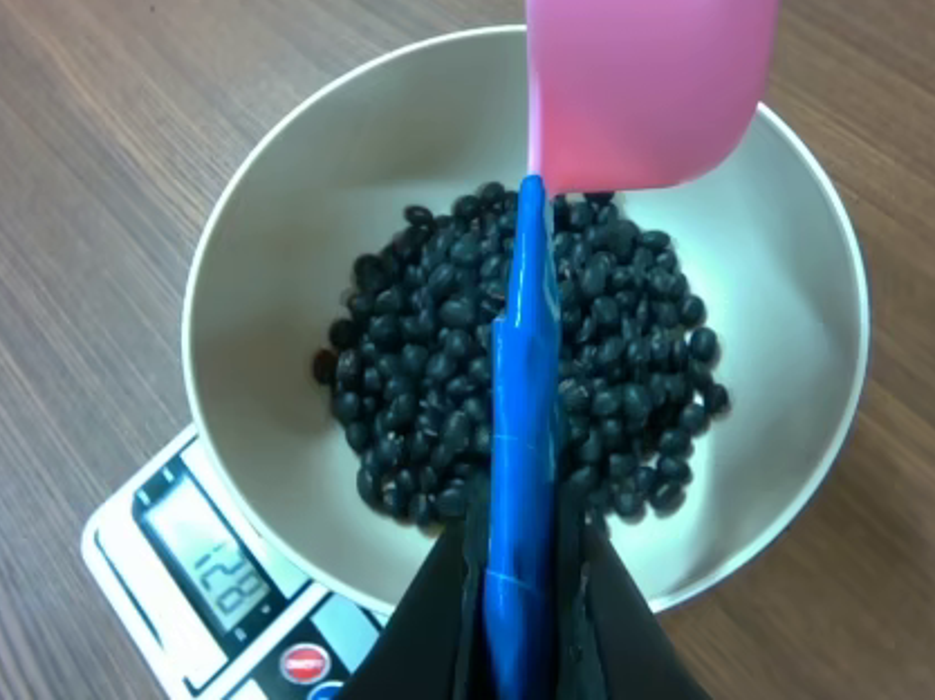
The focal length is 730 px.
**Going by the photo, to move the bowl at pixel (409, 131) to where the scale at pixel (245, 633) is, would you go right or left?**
left

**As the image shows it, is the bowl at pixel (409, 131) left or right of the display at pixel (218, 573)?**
right

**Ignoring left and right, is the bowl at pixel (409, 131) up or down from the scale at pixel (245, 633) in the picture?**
up

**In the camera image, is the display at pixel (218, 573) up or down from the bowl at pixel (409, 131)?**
down

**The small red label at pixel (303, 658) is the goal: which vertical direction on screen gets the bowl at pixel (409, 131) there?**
down

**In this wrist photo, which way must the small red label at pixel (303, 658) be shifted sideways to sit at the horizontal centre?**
right

